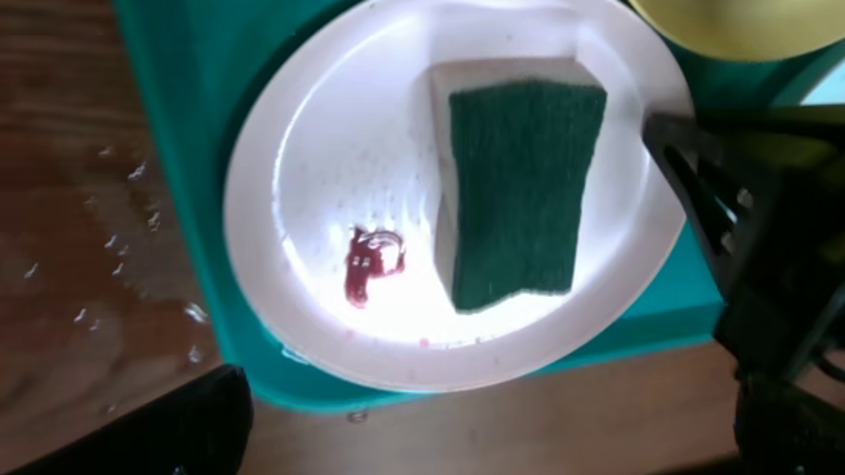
**Question:** Depth estimate for the sponge, please.
a: 10.7 centimetres
b: 16.7 centimetres
**Answer:** b

**Question:** Is the sponge's width under 8.2 centimetres?
a: Yes
b: No
**Answer:** a

**Question:** please estimate depth for the white plate at (x=333, y=166)
a: 18.8 centimetres
b: 5.6 centimetres
c: 10.3 centimetres
**Answer:** a

